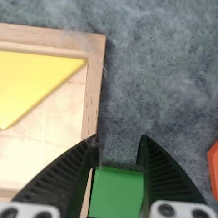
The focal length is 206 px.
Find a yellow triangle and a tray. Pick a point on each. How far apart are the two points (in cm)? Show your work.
Yellow triangle: pixel (16, 77), depth ≈ 12.9 cm
Tray: pixel (95, 81), depth ≈ 13.0 cm
Gap in the image plane ≈ 4.9 cm
Depth gap = 13.0 - 12.9 = 0.1 cm
Straight-line distance = √(gap in the image plane² + depth gap²) = √(4.9² + 0.1²) = 4.9 cm
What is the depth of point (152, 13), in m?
0.131
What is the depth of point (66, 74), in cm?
12.9
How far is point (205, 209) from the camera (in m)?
0.077
